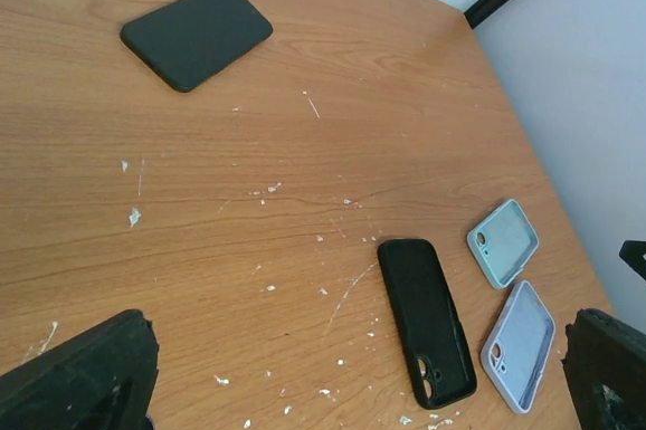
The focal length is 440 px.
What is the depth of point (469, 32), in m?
0.85
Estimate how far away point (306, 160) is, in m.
0.41
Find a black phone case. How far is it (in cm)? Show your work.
Pixel: (430, 331)
Opposite edges: (406, 239), (449, 402)
Apparent size = sqrt((449 - 406)^2 + (402 - 239)^2) = 169 px
Real size: about 15.2 cm
Distance = focal length * real size / apparent size = 440 * 15.2 / 169 = 39.6 cm
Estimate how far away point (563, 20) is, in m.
0.79
